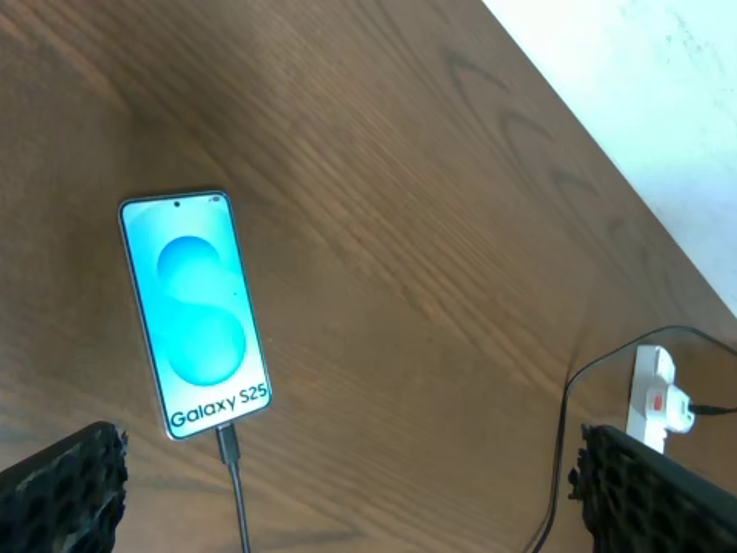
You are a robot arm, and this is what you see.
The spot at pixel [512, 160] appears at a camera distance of 54.4 centimeters.
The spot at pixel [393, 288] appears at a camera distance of 41.9 centimeters.
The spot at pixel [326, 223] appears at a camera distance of 38.2 centimeters.
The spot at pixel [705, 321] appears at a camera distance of 84.4 centimeters.
